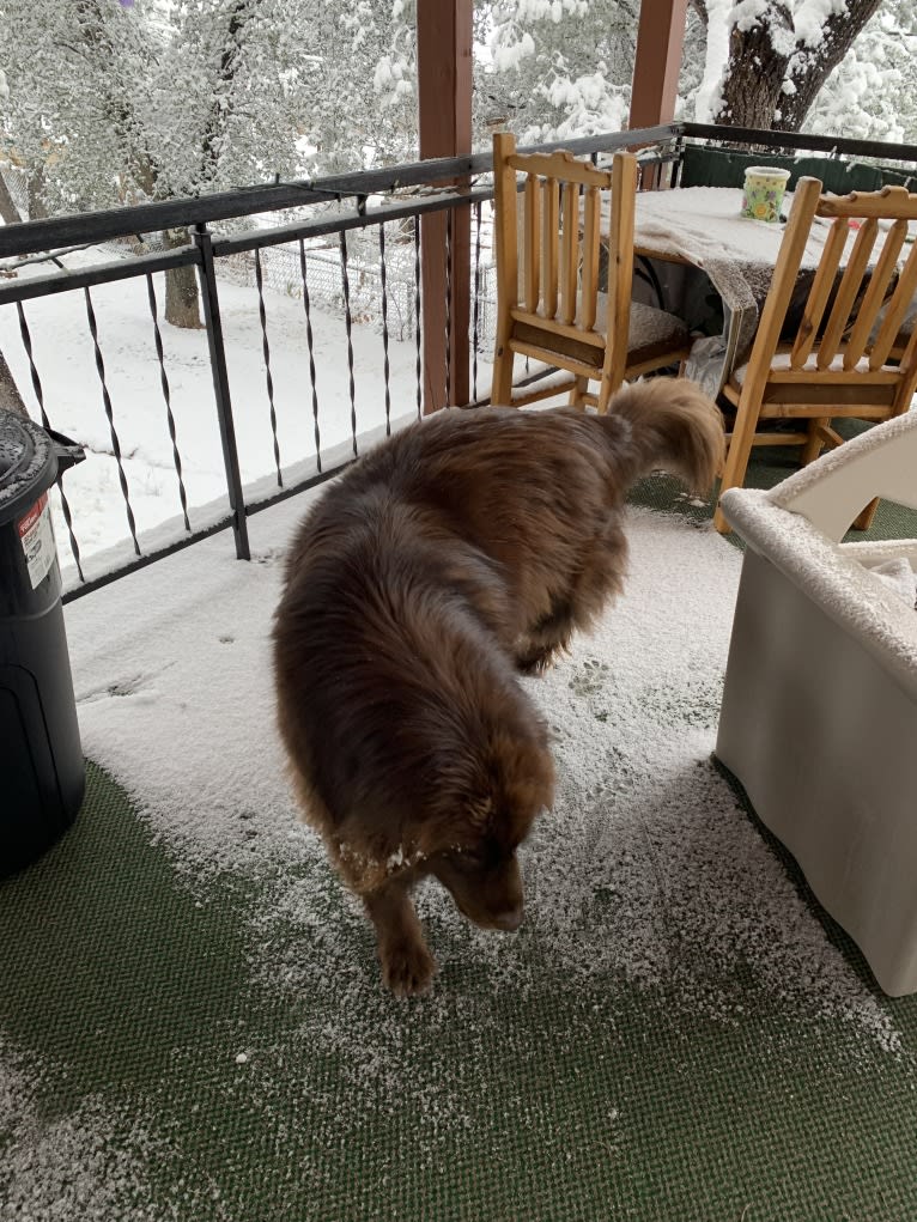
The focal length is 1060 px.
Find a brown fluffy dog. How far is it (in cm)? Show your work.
Pixel: (455, 638)
Edge pixels: (387, 980), (563, 408)
Span in pixels = sqrt((563 - 387)**2 + (980 - 408)**2) = 598 px
Actual span ~ 109.7 cm
Depth = focal length * actual span / span in pixels = 1060 * 109.7 / 598 = 194.5 cm
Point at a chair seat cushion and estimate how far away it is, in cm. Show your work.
Pixel: (647, 330)
Edge pixels: (595, 312), (690, 345)
Span in pixels = sqrt((690 - 595)**2 + (345 - 312)**2) = 101 px
Actual span ~ 33.5 cm
Depth = focal length * actual span / span in pixels = 1060 * 33.5 / 101 = 351.6 cm
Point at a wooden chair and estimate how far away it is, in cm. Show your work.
Pixel: (571, 279)
Edge pixels: (545, 154), (600, 411)
Span in pixels = sqrt((600 - 545)**2 + (411 - 154)**2) = 263 px
Actual span ~ 85.6 cm
Depth = focal length * actual span / span in pixels = 1060 * 85.6 / 263 = 345.0 cm
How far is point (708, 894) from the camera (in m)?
2.271
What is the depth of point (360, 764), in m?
1.761
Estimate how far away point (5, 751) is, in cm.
211.7
